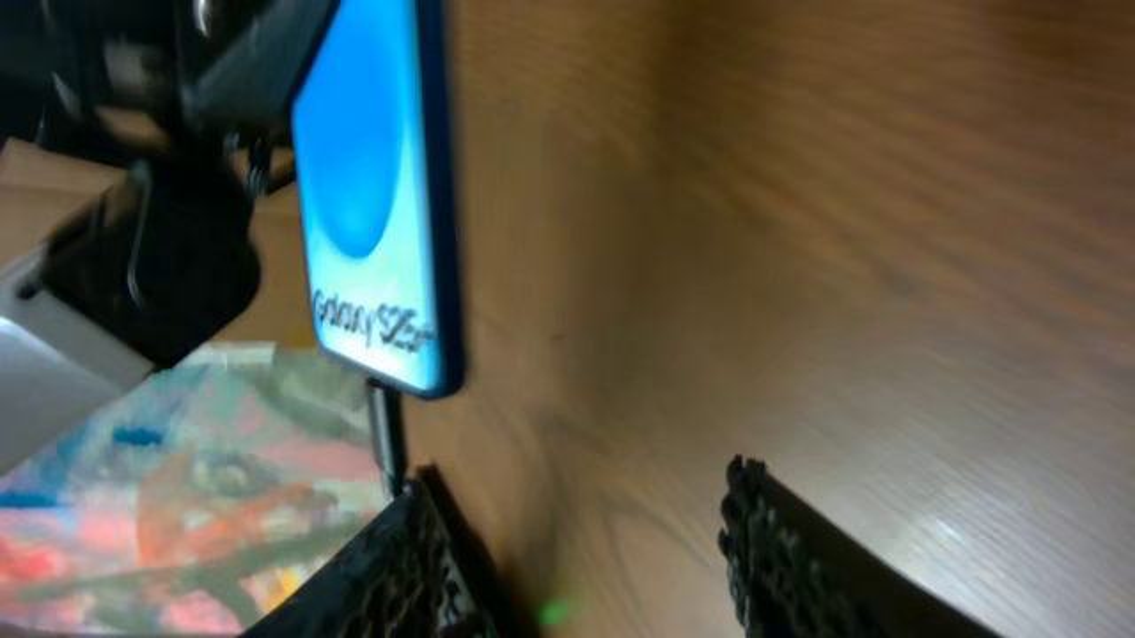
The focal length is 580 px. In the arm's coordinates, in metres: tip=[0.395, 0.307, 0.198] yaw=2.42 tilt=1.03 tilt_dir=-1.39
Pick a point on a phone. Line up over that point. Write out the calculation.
Phone: pixel (373, 103)
Where the gripper would land: (992, 453)
Gap right in the image ≈ -0.026 m
Gap up in the image ≈ 0.076 m
Image right, in the arm's axes = (cos(yaw), sin(yaw)) = (cos(2.42), sin(2.42)) = (-0.751, 0.661)
Image up, in the arm's axes = (-sin(yaw), cos(yaw)) = (-0.661, -0.751)
Move = gap right × image right + gap up × image up = -0.026 × (-0.751, 0.661) + 0.076 × (-0.661, -0.751) = (-0.031, -0.074) m
Goal = tip + move = (0.395, 0.307) + (-0.031, -0.074) = (0.364, 0.233) m
Distance to move = √((-0.031)² + (-0.074)²) = 0.080 m
Lined up to begin with (within 0.02 m)? 0.080 ≥ 0.02, so no
